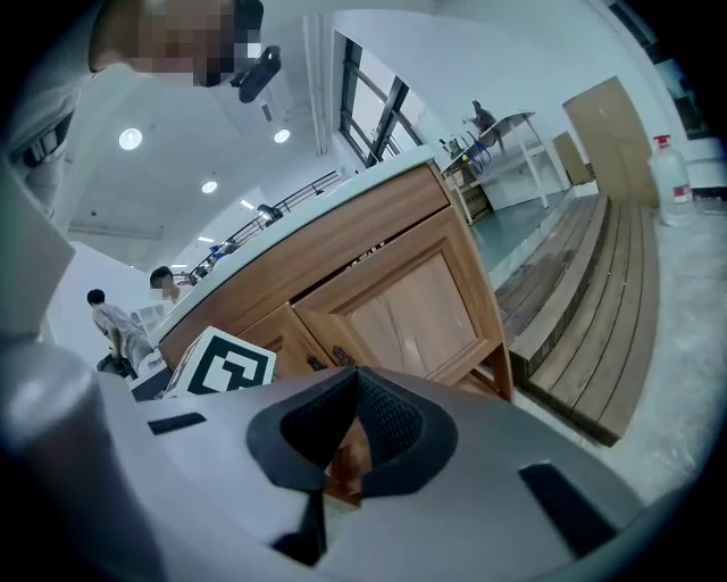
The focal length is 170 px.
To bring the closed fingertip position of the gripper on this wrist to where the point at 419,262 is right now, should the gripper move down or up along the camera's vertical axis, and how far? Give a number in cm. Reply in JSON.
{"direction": "up", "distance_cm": 8.6}

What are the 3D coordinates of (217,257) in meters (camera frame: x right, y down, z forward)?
(-0.491, -0.095, 0.483)

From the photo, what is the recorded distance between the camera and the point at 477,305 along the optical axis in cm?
25.5

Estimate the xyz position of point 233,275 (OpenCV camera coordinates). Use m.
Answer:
(-0.175, -0.013, 0.204)

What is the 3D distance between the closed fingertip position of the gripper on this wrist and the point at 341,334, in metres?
0.126

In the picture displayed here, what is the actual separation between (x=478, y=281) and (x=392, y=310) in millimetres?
154

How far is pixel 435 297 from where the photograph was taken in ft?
0.815

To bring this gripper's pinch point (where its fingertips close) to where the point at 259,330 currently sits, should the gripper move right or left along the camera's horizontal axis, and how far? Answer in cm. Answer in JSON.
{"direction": "left", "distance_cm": 13.5}

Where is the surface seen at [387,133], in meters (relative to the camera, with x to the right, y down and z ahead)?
(0.609, -3.429, 3.105)

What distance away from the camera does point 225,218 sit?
483.3cm

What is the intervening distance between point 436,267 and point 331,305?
0.162 meters

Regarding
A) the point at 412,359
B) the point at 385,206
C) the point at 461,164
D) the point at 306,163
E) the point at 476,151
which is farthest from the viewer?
the point at 306,163

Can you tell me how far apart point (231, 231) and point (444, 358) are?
23.020 ft

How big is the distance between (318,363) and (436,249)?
23.7 cm

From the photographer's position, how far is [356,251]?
0.223 m

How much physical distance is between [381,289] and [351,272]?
4.7 cm

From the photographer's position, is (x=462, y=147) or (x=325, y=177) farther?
(x=325, y=177)

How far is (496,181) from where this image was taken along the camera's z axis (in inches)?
58.80

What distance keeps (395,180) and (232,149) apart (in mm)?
6255

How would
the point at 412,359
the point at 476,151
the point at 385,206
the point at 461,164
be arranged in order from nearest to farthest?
1. the point at 385,206
2. the point at 412,359
3. the point at 476,151
4. the point at 461,164

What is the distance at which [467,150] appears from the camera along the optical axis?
1177mm

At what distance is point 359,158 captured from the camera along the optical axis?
15.908 feet

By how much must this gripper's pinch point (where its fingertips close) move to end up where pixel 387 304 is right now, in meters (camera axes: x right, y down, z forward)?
(0.045, -0.026, 0.132)

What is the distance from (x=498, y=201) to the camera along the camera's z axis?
1659 mm

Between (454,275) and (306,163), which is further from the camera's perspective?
(306,163)

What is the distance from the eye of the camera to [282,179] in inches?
203.52

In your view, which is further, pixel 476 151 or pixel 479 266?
pixel 476 151
